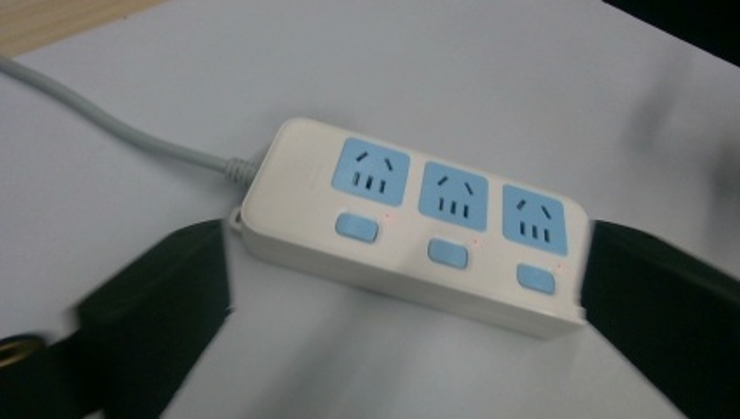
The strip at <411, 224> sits 17.5 cm from the camera.
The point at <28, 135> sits 19.3 cm from the camera.
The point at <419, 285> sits 16.6 cm from the camera.
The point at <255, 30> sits 27.4 cm from the camera.
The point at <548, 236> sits 18.5 cm from the camera.
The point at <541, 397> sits 17.3 cm from the camera.
